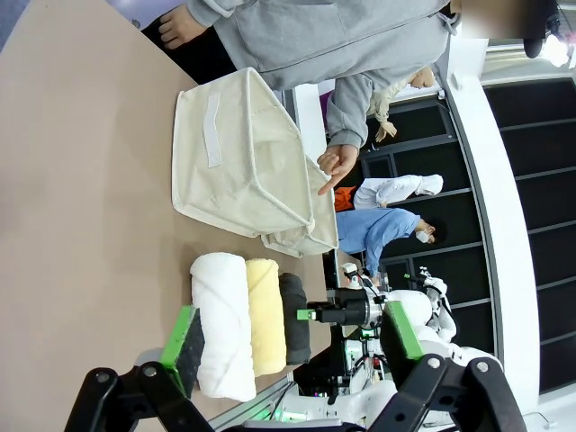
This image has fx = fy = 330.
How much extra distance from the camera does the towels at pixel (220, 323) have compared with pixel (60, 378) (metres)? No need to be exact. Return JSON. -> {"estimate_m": 0.2}
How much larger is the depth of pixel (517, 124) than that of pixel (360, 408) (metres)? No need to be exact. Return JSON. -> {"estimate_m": 2.5}
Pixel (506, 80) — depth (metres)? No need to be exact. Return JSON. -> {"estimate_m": 3.5}
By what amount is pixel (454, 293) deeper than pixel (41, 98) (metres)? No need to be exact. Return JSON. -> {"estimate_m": 3.4}
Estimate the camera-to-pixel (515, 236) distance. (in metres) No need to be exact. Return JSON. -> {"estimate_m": 3.2}
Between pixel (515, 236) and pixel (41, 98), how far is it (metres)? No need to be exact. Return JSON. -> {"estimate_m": 4.1}
